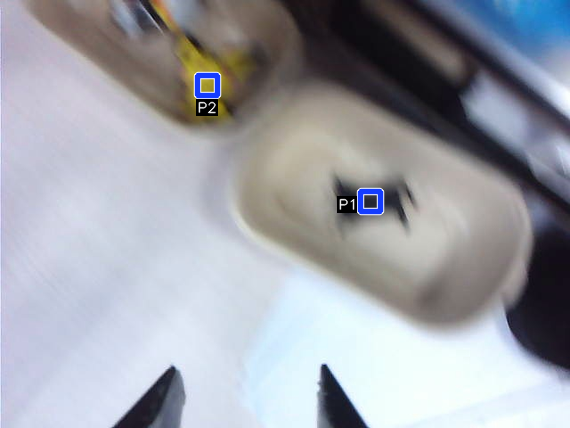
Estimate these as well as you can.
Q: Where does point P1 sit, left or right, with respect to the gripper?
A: right
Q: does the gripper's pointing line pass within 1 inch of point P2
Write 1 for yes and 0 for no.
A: 0
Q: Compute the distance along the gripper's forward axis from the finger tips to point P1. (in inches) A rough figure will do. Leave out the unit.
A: 8
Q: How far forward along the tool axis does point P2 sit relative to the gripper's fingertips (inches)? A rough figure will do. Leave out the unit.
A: 9
